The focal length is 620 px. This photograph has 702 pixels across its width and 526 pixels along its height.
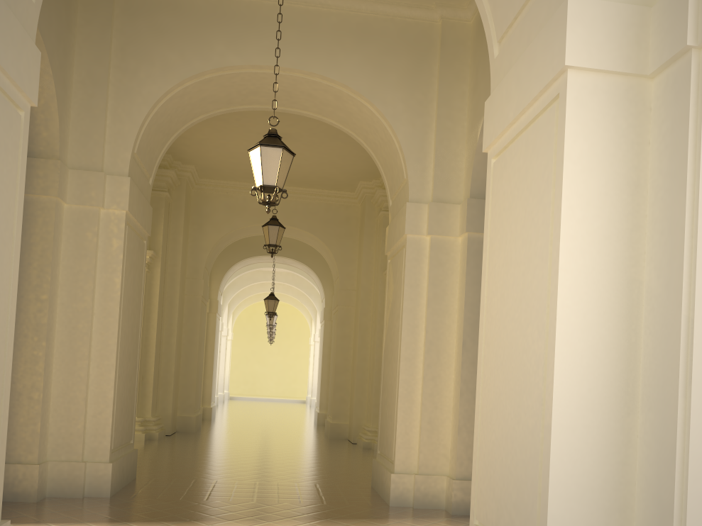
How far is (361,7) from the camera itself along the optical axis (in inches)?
346

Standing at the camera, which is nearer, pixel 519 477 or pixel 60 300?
pixel 519 477

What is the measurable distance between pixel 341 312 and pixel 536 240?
12696mm

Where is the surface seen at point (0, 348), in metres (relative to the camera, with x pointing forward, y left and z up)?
(4.39, 2.51, -0.61)

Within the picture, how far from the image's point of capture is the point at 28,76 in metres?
4.81

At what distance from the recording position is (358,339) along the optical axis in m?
15.6

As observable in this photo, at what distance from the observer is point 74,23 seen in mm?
8099

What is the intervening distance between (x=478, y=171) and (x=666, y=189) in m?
4.49

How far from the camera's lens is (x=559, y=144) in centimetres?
397

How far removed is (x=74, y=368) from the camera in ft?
24.5

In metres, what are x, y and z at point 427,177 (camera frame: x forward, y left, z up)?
(8.56, -1.02, 1.12)

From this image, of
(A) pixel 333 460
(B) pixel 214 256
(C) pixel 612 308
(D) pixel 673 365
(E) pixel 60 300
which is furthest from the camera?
(B) pixel 214 256

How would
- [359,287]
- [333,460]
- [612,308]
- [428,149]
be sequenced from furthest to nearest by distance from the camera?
[359,287] → [333,460] → [428,149] → [612,308]

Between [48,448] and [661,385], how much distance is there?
6.77 m

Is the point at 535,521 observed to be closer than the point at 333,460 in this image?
Yes

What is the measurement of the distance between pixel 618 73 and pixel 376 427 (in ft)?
38.2

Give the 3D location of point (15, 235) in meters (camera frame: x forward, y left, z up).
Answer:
(4.67, 2.48, 0.20)

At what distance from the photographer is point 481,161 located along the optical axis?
8.15m

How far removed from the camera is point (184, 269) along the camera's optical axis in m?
15.9

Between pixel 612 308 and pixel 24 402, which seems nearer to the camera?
pixel 612 308

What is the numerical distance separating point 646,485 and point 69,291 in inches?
263

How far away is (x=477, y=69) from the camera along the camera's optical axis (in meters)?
8.41

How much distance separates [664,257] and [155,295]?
12.5m
